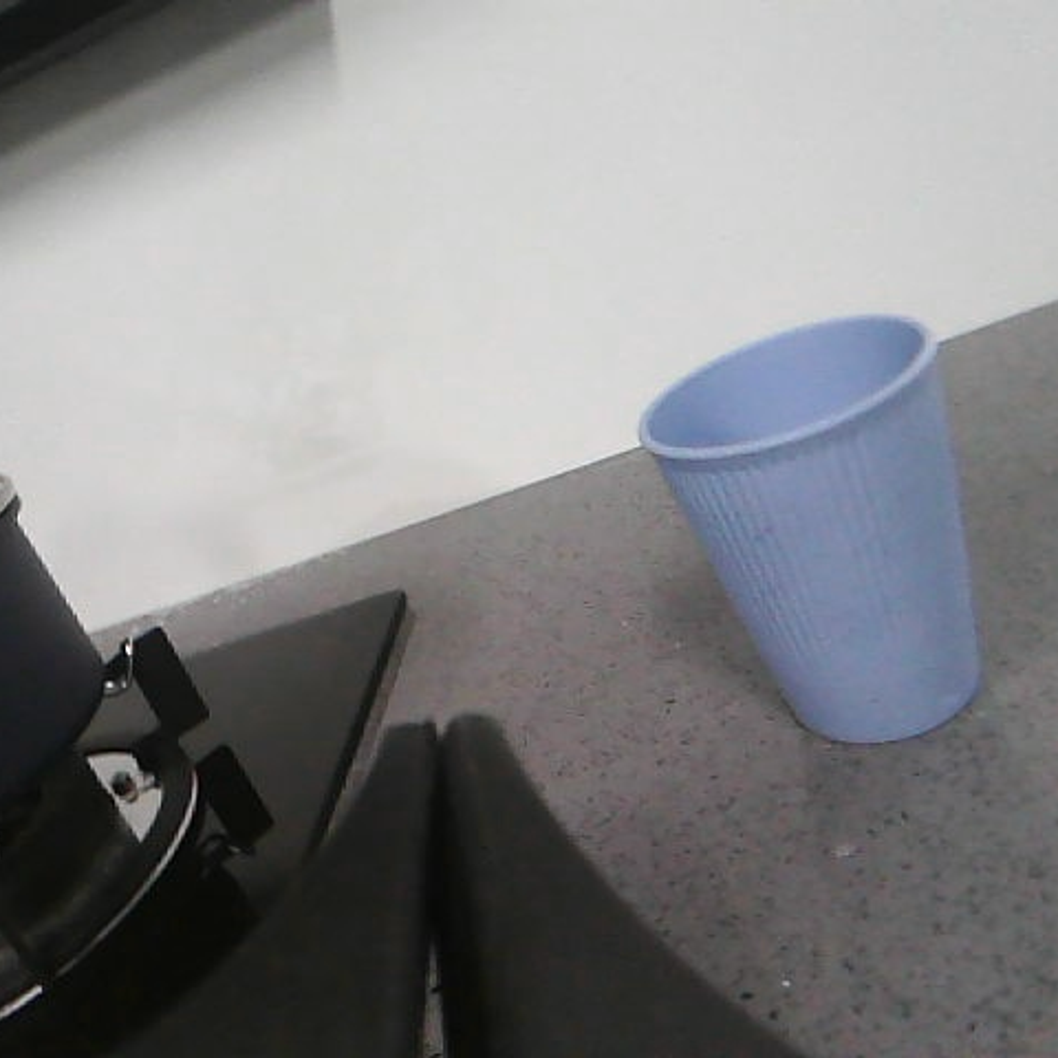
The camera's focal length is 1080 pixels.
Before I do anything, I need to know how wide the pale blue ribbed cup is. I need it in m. Probably around 0.068m.
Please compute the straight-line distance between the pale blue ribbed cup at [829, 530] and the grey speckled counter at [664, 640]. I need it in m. The distance is about 0.146m.
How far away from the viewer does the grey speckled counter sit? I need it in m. The grey speckled counter sits about 0.419m away.
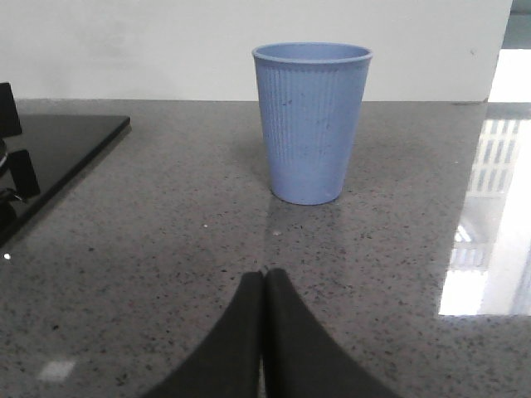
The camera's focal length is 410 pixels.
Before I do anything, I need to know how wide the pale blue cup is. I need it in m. Probably around 0.066m.
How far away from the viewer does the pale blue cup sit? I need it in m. The pale blue cup sits about 0.268m away.
